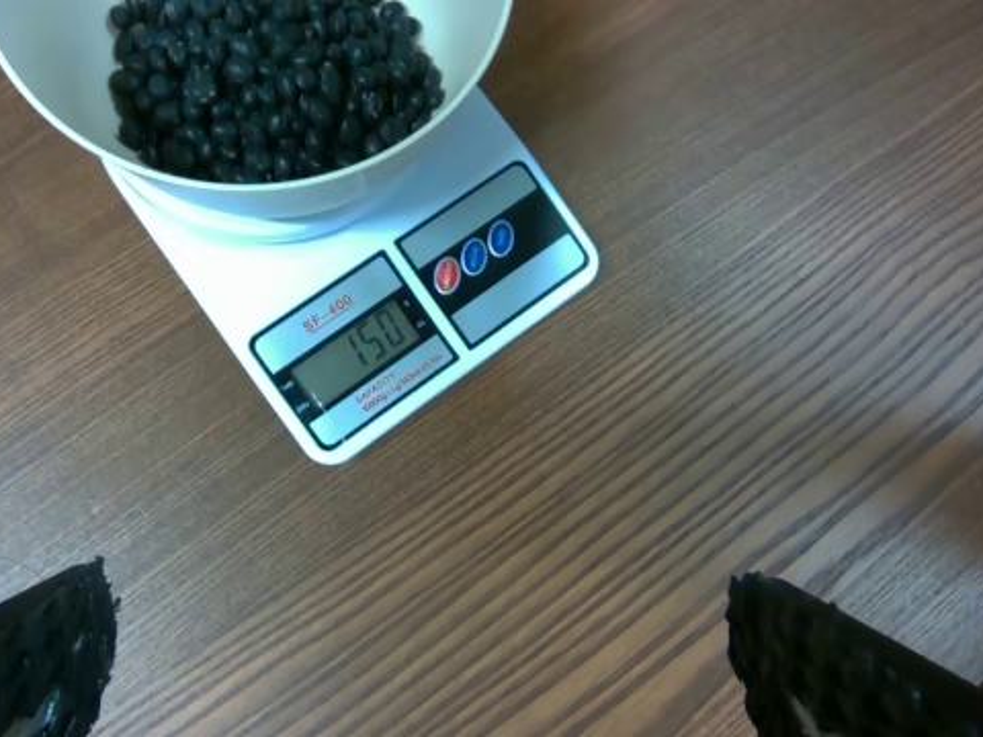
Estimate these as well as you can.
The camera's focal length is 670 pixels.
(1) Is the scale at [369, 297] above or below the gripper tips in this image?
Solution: above
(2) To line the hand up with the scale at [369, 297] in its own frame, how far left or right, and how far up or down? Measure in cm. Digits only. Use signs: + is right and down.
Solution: [-2.8, +2.1]
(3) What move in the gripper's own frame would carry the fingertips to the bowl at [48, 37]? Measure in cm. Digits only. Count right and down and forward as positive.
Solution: [-12.9, -7.5, +17.3]
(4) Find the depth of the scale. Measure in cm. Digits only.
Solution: 27.3
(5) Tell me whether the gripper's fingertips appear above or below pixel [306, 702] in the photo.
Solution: above
